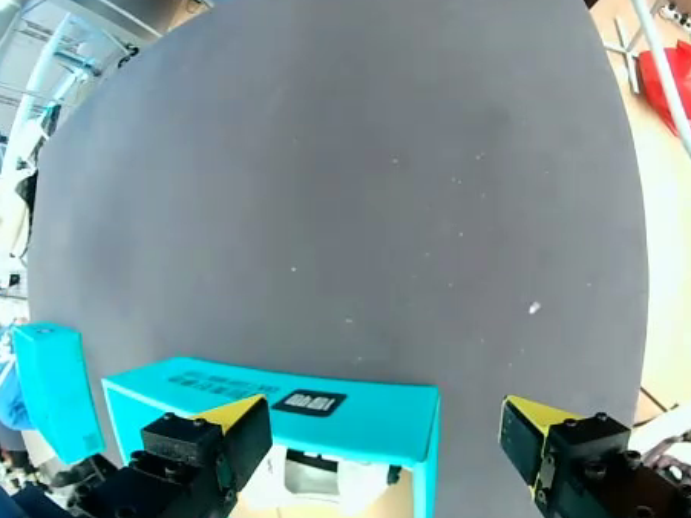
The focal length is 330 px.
Going straight from the surface at [108, 279] to the surface at [537, 305] covers 686 mm.
The distance from the surface at [225, 295] to the surface at [356, 154] is 231 mm.
From the lens, the surface at [108, 279] is about 503 mm away.
The z-distance from the camera to the surface at [537, 305] is 270 mm.
The camera is separated from the surface at [311, 422] by 232 mm.
The Euclidean distance from the surface at [311, 422] to the surface at [320, 19] measures 487 mm.
The distance between the lens and the surface at [225, 295] is 390 mm.
